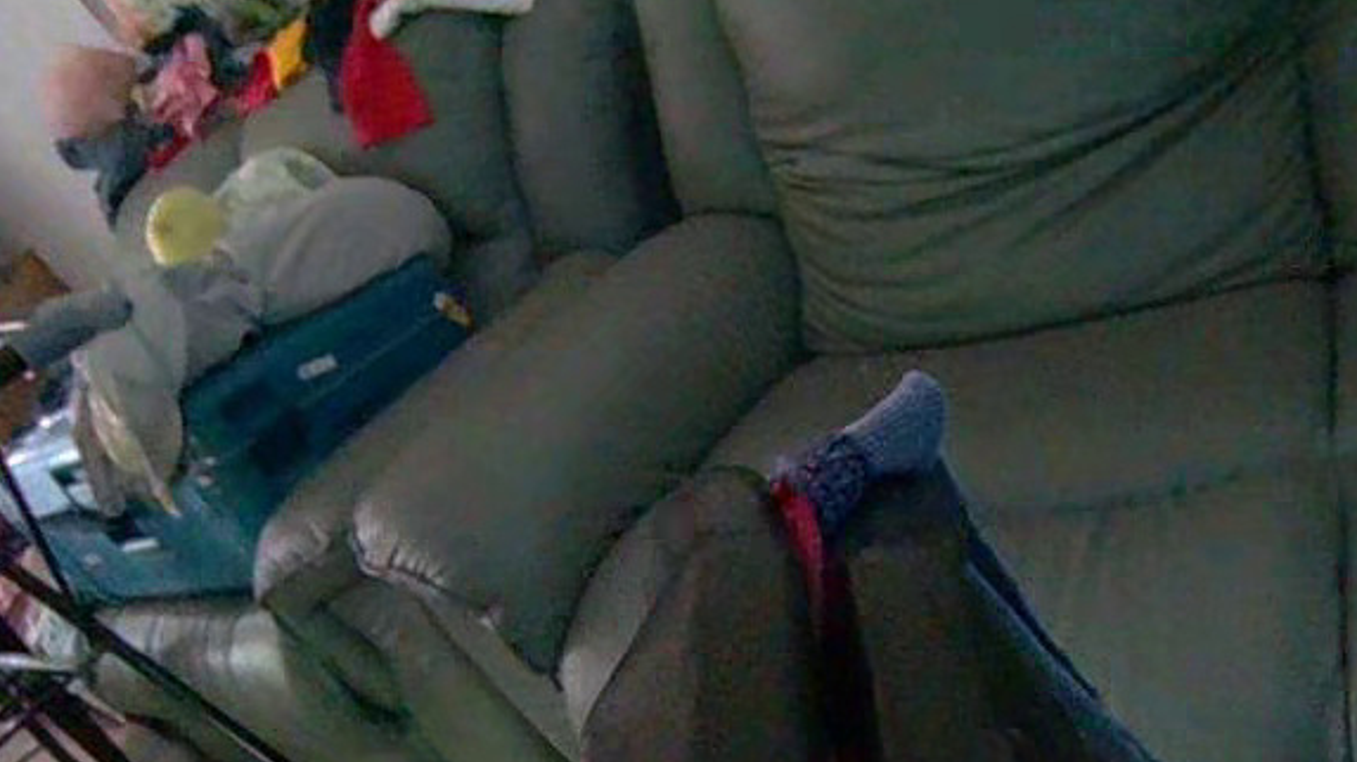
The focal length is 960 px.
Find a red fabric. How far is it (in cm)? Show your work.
Position in the image: (387, 107)
Edges: (353, 29), (399, 136)
Size in pixels = √((399 - 353)² + (136 - 29)²) = 116 px
True size ≈ 13.5 cm
Distance from the camera = focal length × true size / size in pixels = 960 × 13.5 / 116 = 111.7 cm
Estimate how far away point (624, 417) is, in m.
0.83
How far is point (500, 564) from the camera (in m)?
0.75
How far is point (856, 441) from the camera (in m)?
0.09
